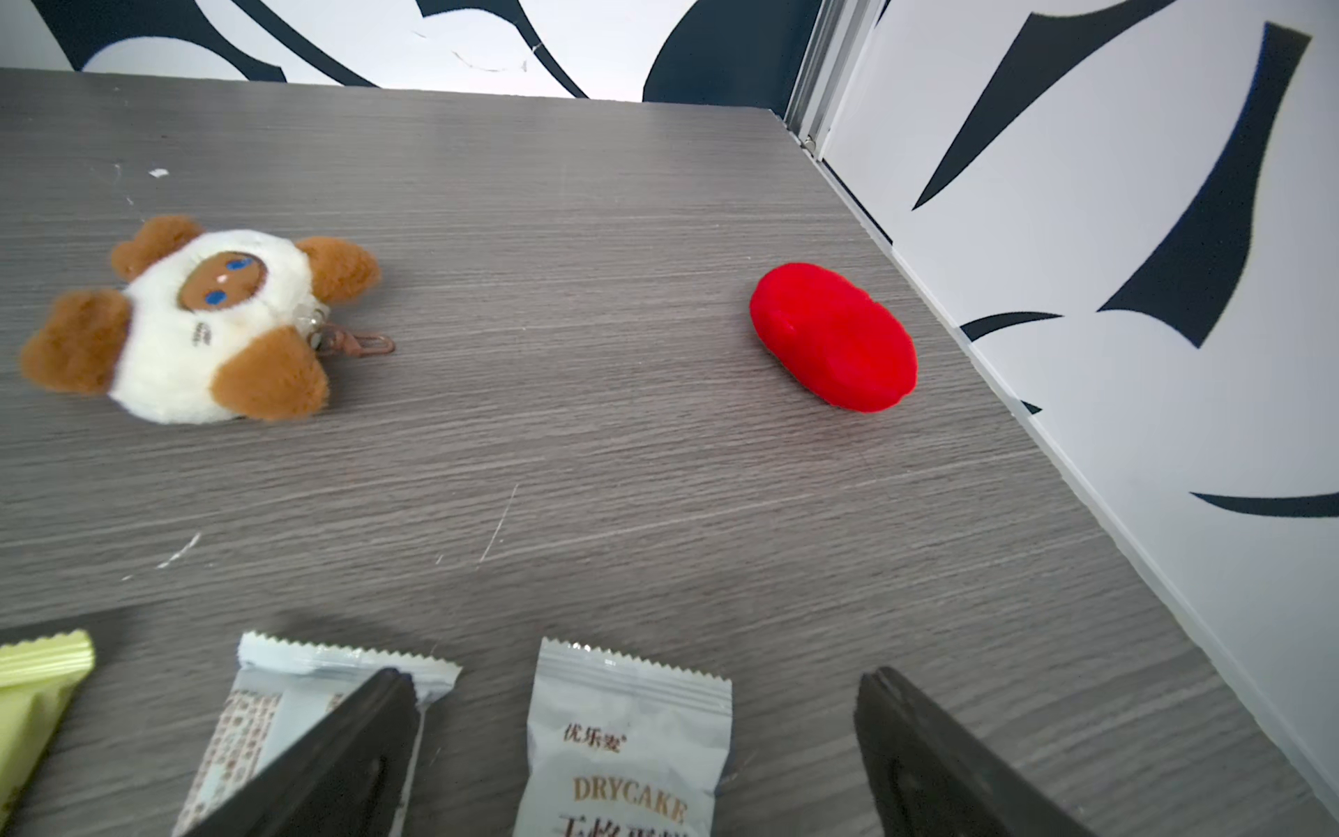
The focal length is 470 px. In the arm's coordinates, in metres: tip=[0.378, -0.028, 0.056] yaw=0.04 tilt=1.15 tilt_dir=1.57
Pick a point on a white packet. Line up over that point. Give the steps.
White packet: at (626, 754)
Where the gripper would land: (639, 723)
Gap right in the image ≈ -0.003 m
Gap up in the image ≈ -0.007 m
Image right, in the arm's axes = (cos(yaw), sin(yaw)) = (cos(0.04), sin(0.04)) = (0.999, 0.040)
Image up, in the arm's axes = (-sin(yaw), cos(yaw)) = (-0.040, 0.999)
Move = gap right × image right + gap up × image up = -0.003 × (0.999, 0.040) + (-0.007) × (-0.040, 0.999) = (-0.003, -0.007) m
Target = tip + move = (0.378, -0.028) + (-0.003, -0.007) = (0.375, -0.035) m
Distance to move = √((-0.003)² + (-0.007)²) = 0.008 m
Lined up to begin with (within 0.02 m)? 0.008 < 0.02, so yes
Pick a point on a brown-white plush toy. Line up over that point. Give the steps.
Brown-white plush toy: at (203, 326)
Where the gripper would land: (639, 723)
Gap right in the image ≈ -0.141 m
Gap up in the image ≈ 0.091 m
Image right, in the arm's axes = (cos(yaw), sin(yaw)) = (cos(0.04), sin(0.04)) = (0.999, 0.040)
Image up, in the arm's axes = (-sin(yaw), cos(yaw)) = (-0.040, 0.999)
Move = gap right × image right + gap up × image up = -0.141 × (0.999, 0.040) + 0.091 × (-0.040, 0.999) = (-0.144, 0.085) m
Target = tip + move = (0.378, -0.028) + (-0.144, 0.085) = (0.234, 0.057) m
Distance to move = √((-0.144)² + 0.085²) = 0.167 m
Lined up to begin with (within 0.02 m)? 0.167 ≥ 0.02, so no
